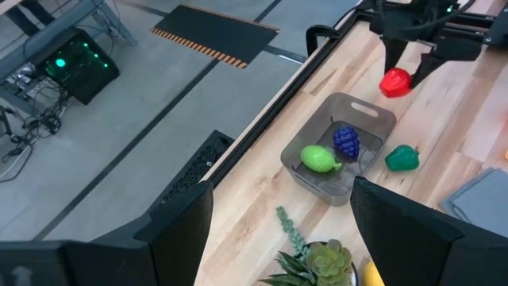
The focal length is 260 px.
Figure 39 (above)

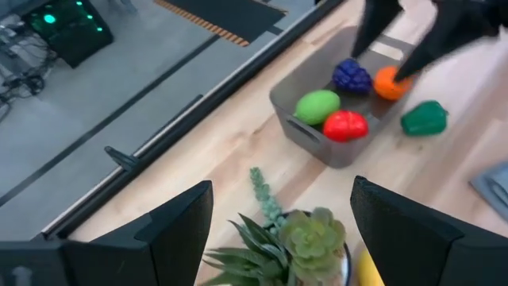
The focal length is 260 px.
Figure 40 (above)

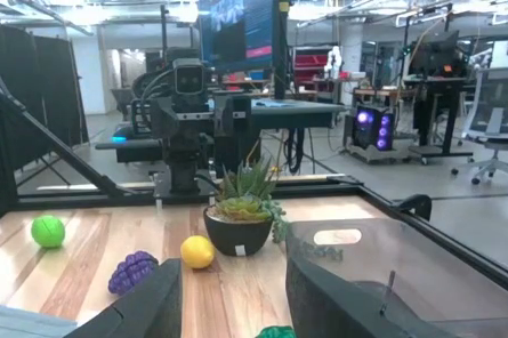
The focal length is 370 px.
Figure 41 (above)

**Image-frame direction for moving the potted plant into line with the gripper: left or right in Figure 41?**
Left

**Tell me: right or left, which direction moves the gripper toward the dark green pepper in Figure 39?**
Right

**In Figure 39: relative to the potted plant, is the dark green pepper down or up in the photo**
Up

